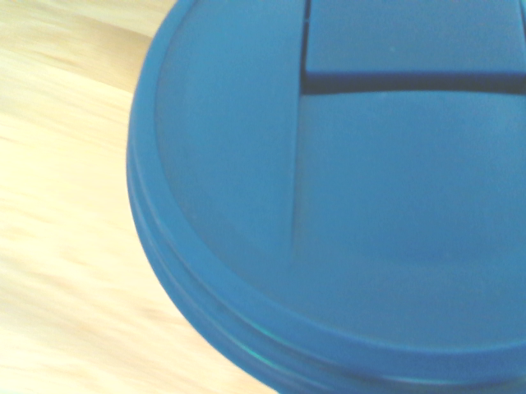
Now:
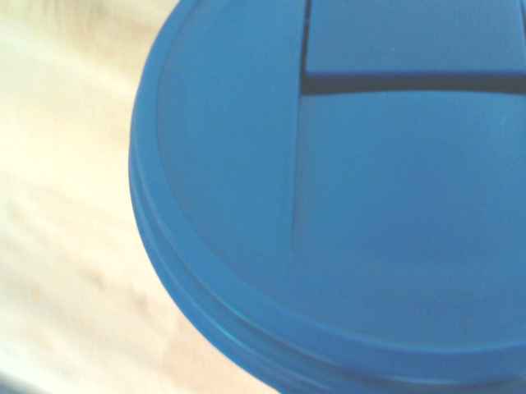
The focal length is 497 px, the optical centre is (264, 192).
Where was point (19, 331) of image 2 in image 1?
[79, 368]
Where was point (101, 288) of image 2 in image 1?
[171, 317]
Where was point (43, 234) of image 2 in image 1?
[107, 260]
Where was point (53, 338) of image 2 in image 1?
[116, 376]
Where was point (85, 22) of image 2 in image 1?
[150, 40]
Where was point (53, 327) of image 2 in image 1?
[117, 364]
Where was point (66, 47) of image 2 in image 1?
[131, 65]
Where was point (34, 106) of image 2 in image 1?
[96, 126]
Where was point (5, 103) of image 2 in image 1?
[66, 124]
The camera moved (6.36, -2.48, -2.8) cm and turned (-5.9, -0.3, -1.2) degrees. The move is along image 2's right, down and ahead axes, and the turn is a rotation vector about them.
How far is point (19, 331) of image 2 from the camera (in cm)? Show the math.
Match in image 1: (79, 368)
Lens distortion: small
Without the rotation = (79, 368) rotated by (5.9, 0.3, 1.2) degrees = (84, 308)
Shift in x = 84 - 19 = 65 px
Pixels from centre = 84 - 264 = -180 px
Depth = (focal length * move right - pixels from centre * move ahead) / shift = (497 * 6.36 - (-180) * (-2.8)) / 65 = (3160.92 - 504) / 65 = 2656.92 / 65 = 40.9 cm
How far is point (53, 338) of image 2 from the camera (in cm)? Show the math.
Match in image 1: (116, 376)
Lens distortion: small
Without the rotation = (116, 376) rotated by (5.9, 0.3, 1.2) degrees = (120, 317)
Shift in x = 120 - 53 = 67 px
Pixels from centre = 120 - 264 = -144 px
Depth = (focal length * move right - pixels from centre * move ahead) / shift = (497 * 6.36 - (-144) * (-2.8)) / 67 = (3160.92 - 403.2) / 67 = 2757.72 / 67 = 41.2 cm
